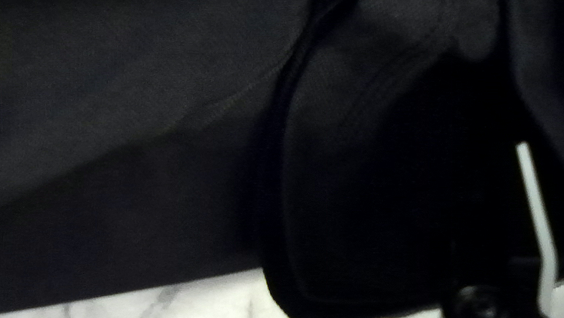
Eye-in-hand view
| the point at <31, 198> to the folded sleeve seen at <395, 123> straight line | 8 centimeters |
| estimated depth of the point at <531, 23> | 16 centimeters |
| estimated depth of the folded sleeve seen at <395, 123> | 18 centimeters |
| the point at <184, 195> range from camera | 18 centimeters |
